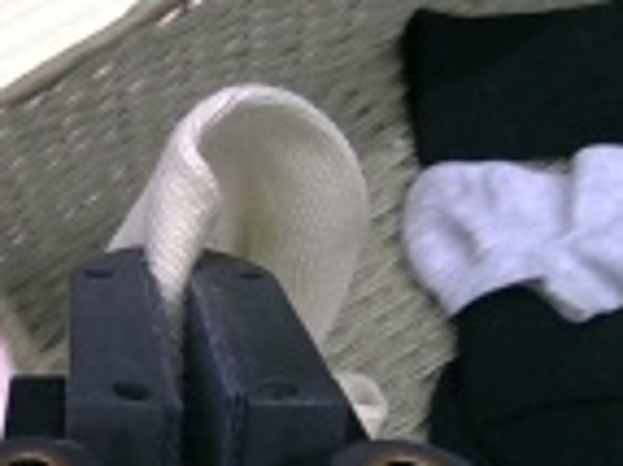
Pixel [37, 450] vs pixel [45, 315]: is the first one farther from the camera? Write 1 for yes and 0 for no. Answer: 0
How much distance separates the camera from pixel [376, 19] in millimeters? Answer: 428
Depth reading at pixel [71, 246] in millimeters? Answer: 404
